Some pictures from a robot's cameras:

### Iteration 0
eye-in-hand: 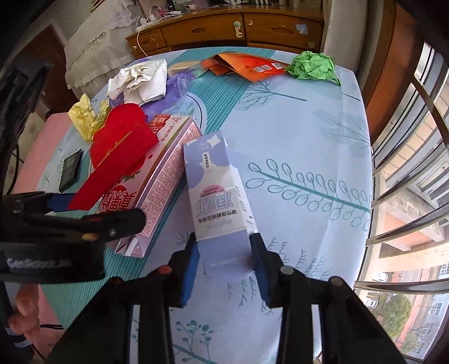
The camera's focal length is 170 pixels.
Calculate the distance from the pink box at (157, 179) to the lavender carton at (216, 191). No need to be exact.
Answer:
2 inches.
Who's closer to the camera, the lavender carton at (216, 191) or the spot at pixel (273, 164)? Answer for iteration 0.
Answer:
The lavender carton at (216, 191).

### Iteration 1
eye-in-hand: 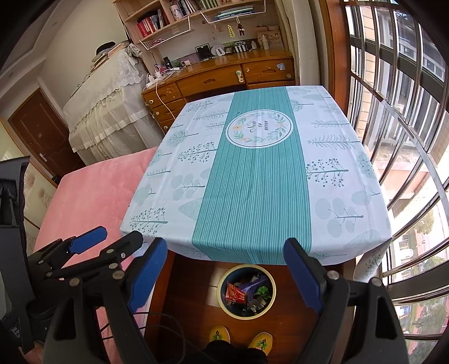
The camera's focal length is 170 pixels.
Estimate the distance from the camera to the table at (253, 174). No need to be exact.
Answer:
15 inches.
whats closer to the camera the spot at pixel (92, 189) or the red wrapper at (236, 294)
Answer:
The red wrapper at (236, 294).
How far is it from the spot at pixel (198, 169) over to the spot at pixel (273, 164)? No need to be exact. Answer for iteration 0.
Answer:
3 inches.
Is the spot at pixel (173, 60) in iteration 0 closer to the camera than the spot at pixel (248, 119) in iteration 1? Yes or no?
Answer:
Yes.
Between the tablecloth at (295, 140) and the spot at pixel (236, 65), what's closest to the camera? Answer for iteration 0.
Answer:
The tablecloth at (295, 140).
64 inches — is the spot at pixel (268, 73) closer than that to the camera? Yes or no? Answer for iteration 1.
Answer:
Yes.
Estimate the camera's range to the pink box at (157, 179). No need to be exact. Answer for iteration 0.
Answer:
5 inches.
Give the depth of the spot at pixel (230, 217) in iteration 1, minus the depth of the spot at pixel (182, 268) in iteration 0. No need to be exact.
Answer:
10 inches.
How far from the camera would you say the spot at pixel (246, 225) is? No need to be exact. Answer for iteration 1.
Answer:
13 inches.
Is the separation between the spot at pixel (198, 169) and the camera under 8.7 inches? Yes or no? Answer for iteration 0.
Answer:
Yes.
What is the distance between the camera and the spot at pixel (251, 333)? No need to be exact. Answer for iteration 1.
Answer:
26 inches.
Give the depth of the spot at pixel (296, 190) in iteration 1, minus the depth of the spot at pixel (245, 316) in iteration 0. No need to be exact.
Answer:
9 inches.
